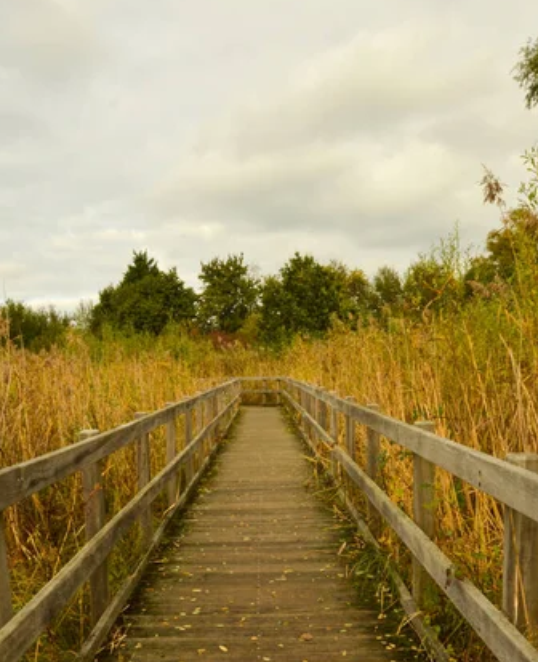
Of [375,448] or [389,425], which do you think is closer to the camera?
[389,425]

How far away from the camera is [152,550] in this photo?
4.65 m

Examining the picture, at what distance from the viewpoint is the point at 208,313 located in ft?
128

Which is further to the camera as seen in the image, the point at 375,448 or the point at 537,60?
the point at 537,60

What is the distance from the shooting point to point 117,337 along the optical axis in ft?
41.9

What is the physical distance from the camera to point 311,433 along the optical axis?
395 inches

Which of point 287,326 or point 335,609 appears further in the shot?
point 287,326

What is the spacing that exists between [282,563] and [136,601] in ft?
3.79

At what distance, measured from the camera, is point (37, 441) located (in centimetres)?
422

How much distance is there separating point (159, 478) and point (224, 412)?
7.66 metres

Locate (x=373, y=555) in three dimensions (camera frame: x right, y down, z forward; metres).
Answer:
(0.71, 1.53, 4.42)

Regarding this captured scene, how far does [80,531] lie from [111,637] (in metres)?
0.74

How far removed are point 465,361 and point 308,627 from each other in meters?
1.79

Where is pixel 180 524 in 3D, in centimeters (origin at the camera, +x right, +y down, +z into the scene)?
(-77, 168, 557)

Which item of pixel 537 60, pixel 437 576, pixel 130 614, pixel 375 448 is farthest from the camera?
pixel 537 60

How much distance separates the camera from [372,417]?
4.24 metres

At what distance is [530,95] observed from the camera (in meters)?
16.5

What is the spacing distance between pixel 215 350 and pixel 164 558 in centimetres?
1955

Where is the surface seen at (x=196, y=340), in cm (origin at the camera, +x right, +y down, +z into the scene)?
(-239, 33, 2120)

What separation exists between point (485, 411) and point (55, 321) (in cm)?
1709

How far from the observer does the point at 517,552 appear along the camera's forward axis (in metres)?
2.06

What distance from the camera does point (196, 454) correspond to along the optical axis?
8.02m

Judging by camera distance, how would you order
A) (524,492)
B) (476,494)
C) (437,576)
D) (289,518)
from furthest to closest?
(289,518) → (476,494) → (437,576) → (524,492)
